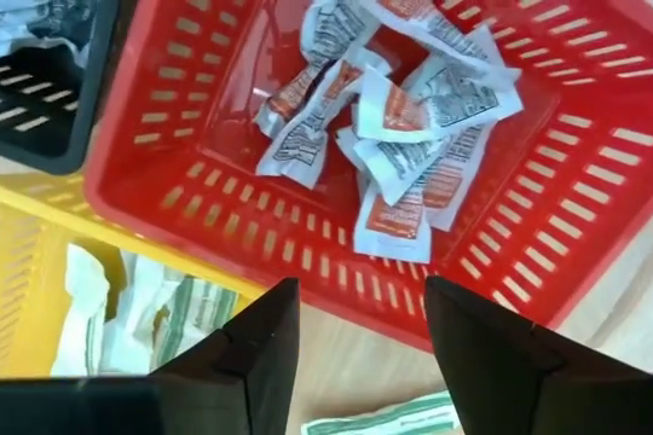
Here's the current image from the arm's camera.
> Gust hitting the green-striped packet at column 426, row 416 on its centre-facing side: would it move left or right in the photo?
right
> To open up the sideways distance to the green-striped packet at column 426, row 416, should the arm shift left or right as seen by the wrist camera?
left
